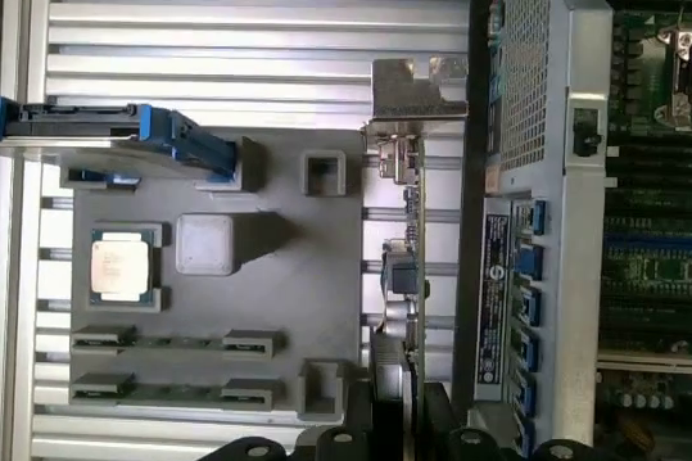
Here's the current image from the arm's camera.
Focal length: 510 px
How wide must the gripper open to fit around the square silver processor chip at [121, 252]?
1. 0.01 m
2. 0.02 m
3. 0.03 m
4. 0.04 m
4.
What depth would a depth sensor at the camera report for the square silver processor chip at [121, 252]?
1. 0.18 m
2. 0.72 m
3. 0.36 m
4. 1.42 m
3.
